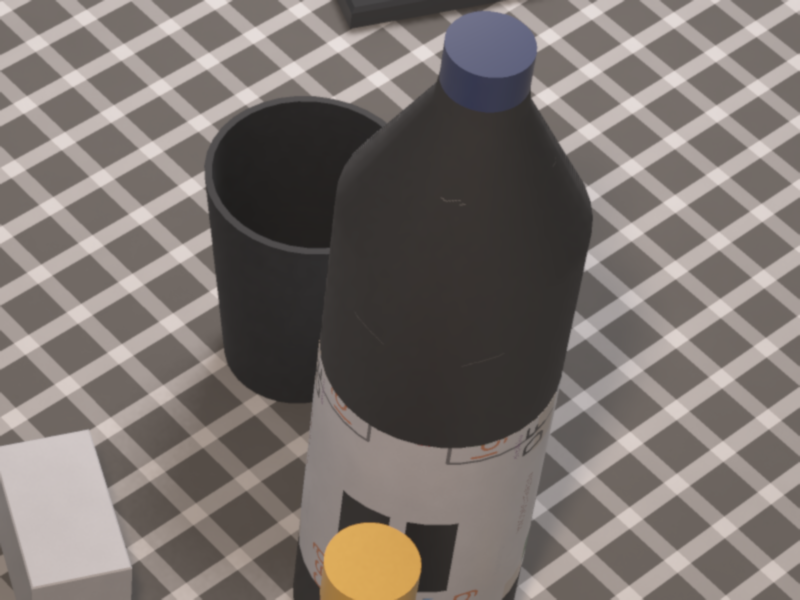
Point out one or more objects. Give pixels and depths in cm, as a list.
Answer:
- bottle (447, 322): 98.7 cm

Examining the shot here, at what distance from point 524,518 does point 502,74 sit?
22.7cm

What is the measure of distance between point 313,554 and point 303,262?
0.115 meters

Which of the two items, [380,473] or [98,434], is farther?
[98,434]

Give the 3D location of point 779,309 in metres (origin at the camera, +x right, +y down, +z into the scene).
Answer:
(0.166, 0.004, 1.301)

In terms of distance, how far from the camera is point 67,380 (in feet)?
4.068

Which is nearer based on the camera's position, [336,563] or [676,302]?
[336,563]

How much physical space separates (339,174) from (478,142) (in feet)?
0.894

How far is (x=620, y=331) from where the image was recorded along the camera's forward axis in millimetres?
1285

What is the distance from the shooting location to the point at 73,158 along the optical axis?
132.1 cm

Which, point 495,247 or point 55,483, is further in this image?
point 55,483

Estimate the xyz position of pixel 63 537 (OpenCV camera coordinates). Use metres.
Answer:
(-0.128, 0.090, 1.130)

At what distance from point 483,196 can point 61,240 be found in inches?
14.46

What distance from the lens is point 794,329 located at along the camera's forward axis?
1.294 meters

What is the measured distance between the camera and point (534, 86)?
1376 millimetres

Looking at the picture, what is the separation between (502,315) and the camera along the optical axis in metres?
0.987

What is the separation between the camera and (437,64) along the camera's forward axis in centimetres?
137.9

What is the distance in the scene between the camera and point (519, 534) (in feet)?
3.651
